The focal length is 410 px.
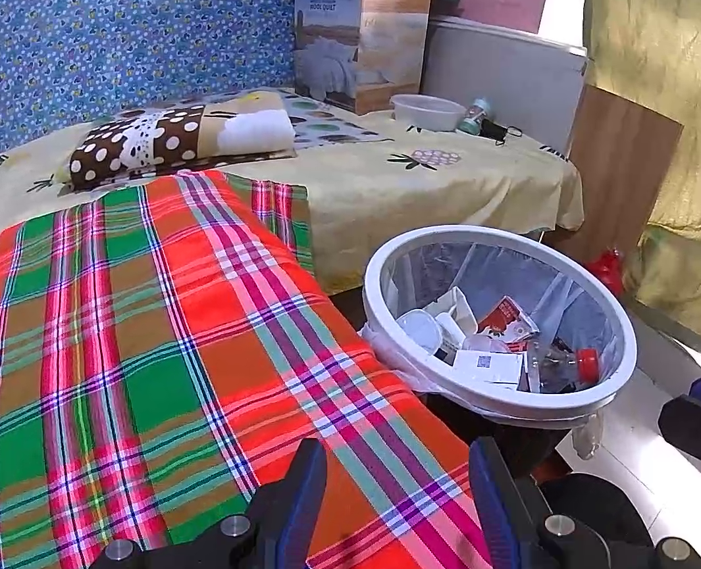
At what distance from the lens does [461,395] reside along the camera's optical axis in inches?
9.39

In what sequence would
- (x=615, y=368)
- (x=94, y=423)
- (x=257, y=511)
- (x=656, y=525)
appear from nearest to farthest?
(x=257, y=511) → (x=94, y=423) → (x=615, y=368) → (x=656, y=525)

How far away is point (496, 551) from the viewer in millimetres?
73

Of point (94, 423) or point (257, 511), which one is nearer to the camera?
point (257, 511)

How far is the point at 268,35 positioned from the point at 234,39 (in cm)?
13.3

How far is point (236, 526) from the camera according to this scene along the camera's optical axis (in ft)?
0.238

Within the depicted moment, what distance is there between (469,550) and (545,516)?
0.353 feet

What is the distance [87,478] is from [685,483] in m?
1.146

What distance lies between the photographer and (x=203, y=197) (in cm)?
42.9

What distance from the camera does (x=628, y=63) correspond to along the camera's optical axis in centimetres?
79.1

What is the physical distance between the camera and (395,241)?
15.01 inches

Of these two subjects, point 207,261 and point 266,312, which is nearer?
point 266,312

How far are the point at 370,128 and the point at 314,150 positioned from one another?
0.992ft

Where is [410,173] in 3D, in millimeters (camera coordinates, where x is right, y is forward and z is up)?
(113, 779, 222)

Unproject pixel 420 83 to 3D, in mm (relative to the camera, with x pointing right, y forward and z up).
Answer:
(237, 1390, 768)

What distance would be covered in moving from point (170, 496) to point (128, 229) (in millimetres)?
297

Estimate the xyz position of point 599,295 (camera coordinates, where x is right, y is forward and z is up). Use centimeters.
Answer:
(24.2, 34.5, -0.4)

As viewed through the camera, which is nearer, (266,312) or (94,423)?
(94,423)

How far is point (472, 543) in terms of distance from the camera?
0.152m

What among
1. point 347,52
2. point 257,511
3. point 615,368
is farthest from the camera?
point 347,52

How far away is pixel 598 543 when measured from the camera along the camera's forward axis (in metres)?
0.056

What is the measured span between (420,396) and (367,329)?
0.209 feet

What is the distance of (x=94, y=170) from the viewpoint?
672 mm
